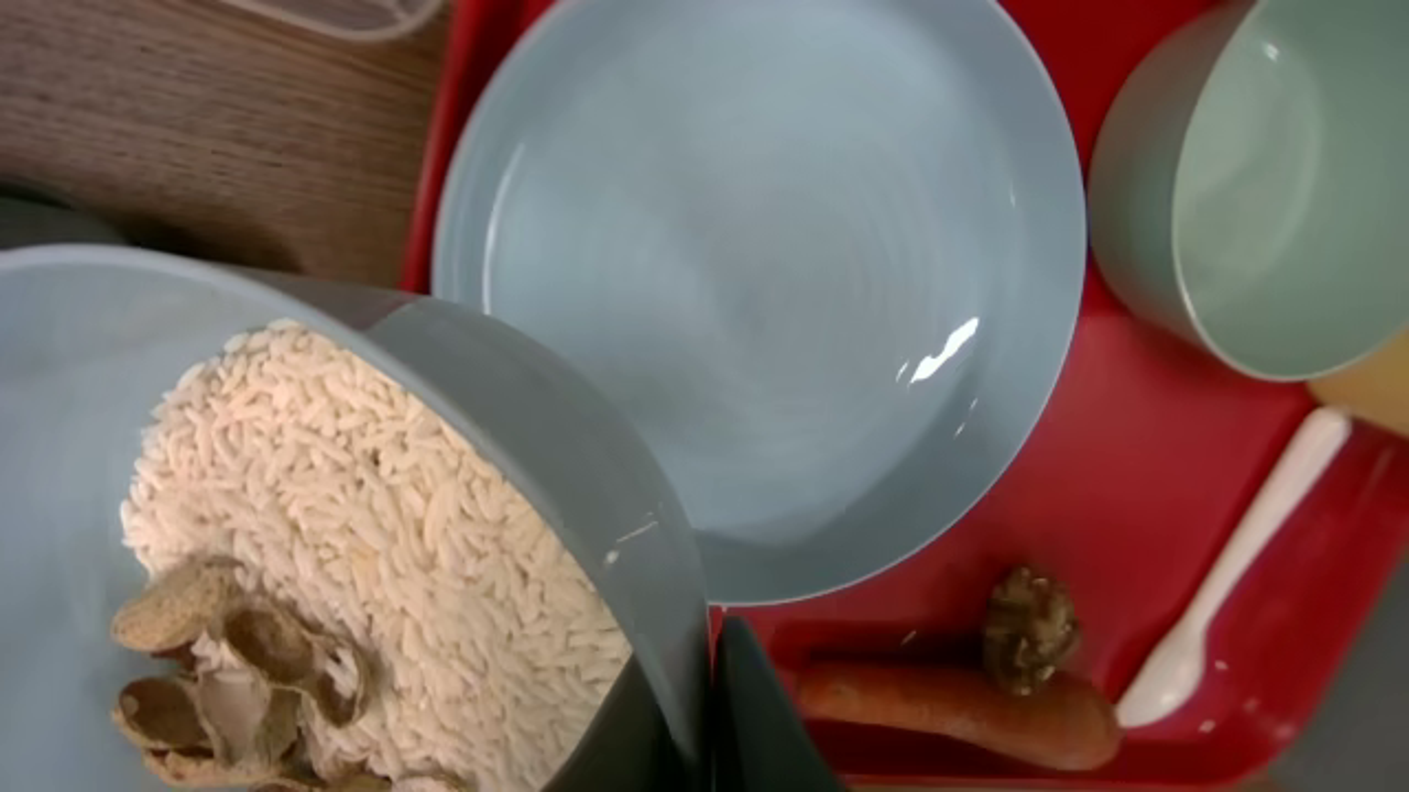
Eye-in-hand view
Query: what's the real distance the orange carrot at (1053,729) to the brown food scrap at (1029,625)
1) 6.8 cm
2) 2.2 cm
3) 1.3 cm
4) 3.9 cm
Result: 4)
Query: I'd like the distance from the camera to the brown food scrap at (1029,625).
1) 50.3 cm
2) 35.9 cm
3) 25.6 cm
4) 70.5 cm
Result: 3)
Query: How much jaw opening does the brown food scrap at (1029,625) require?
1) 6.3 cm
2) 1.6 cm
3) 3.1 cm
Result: 3)
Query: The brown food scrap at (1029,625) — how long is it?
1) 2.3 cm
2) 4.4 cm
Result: 2)
